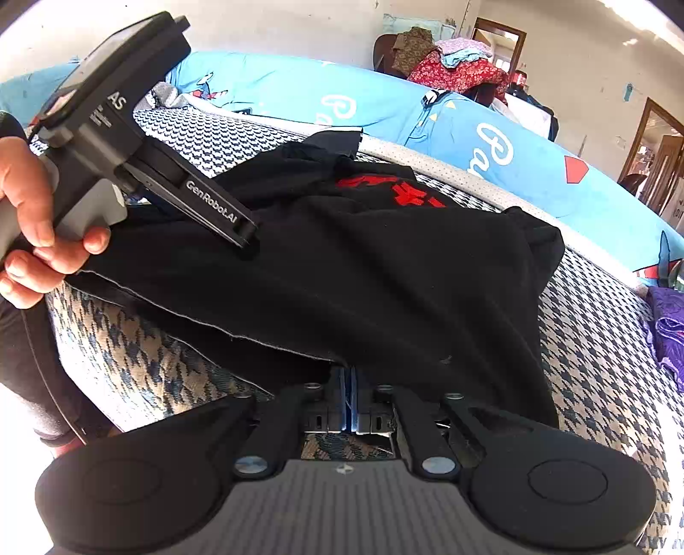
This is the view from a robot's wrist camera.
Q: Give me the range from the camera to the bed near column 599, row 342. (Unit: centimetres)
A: 27.7cm
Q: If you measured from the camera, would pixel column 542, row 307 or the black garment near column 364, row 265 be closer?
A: the black garment near column 364, row 265
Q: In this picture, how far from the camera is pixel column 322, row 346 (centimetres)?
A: 15.6cm
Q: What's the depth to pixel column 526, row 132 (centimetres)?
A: 48.9cm
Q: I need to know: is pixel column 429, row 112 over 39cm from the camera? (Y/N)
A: Y
